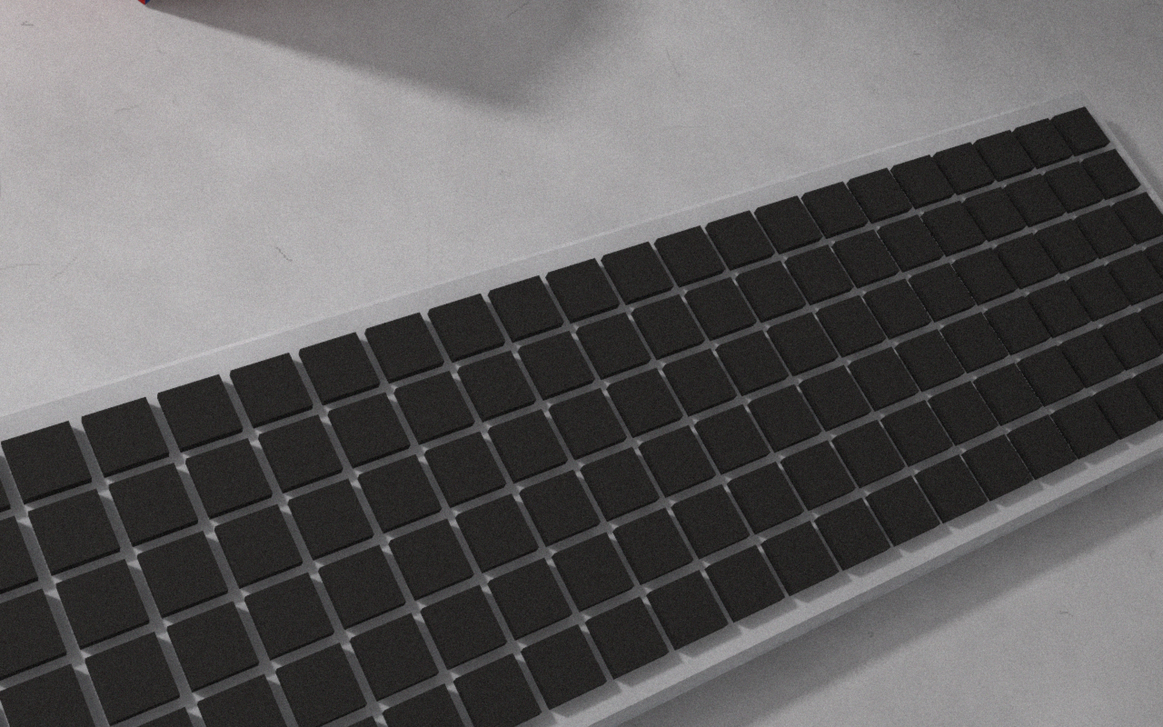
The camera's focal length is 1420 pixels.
Less than 59 centimeters between the lens and the spot at [740, 487]? yes
Given the spot at [1121, 208] and the keyboard at [595, 451], return the one farther from the camera. Use a full sentence. For the spot at [1121, 208] versus the keyboard at [595, 451], the deeper object is the spot at [1121, 208].
please estimate depth for the spot at [242, 455]
Use a full sentence. In camera coordinates, the spot at [242, 455] has a depth of 35.3 centimeters.
What's the depth of the spot at [775, 123] in this frame? Use a full sentence. Looking through the camera, the spot at [775, 123] is about 48.3 centimeters away.
Distance, the spot at [656, 715] to the keyboard at [595, 451]? Use a full sentence. The keyboard at [595, 451] lies at a distance from the spot at [656, 715] of about 7.1 centimeters.
